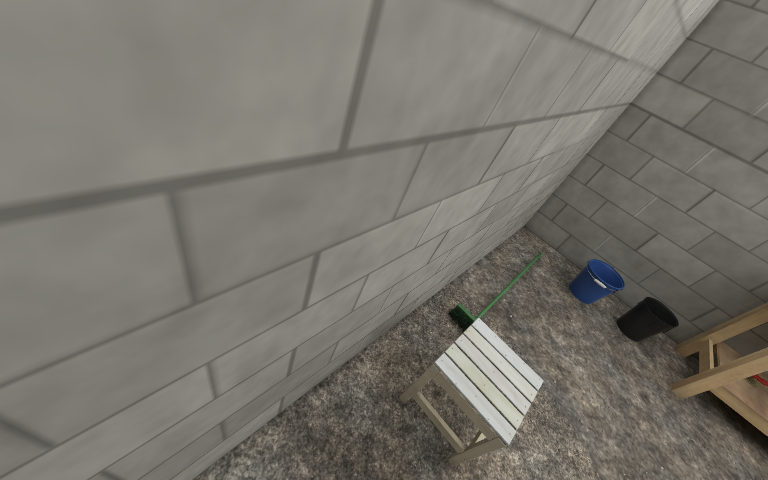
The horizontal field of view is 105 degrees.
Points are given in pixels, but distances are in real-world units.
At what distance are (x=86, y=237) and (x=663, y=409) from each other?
2741 mm

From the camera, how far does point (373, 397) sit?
1.359 meters

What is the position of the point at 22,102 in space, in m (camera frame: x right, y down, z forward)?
(-0.218, -0.083, 0.179)

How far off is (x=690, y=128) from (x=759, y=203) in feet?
1.965

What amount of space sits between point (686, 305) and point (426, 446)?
231.0cm

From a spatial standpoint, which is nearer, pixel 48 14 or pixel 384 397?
pixel 48 14

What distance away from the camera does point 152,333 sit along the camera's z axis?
1.283 feet

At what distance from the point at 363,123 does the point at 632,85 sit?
1988 mm

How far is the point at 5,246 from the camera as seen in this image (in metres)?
0.222

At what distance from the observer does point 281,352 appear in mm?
757

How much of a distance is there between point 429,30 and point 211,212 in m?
0.333

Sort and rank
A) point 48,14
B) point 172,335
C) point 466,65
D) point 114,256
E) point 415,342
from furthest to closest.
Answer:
point 415,342, point 466,65, point 172,335, point 114,256, point 48,14

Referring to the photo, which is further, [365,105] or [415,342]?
[415,342]

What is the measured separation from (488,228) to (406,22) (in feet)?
4.572

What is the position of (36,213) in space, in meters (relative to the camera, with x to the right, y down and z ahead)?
(-0.258, -0.020, 0.221)

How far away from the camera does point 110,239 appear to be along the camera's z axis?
0.889ft

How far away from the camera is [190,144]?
262 mm

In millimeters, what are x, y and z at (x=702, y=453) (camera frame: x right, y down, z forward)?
(1820, 1220, 1701)

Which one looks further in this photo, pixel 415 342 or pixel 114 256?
pixel 415 342

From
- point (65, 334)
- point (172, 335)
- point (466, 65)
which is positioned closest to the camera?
point (65, 334)

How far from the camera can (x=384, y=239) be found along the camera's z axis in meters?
0.714

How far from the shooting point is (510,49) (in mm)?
517

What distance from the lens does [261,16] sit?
233 millimetres
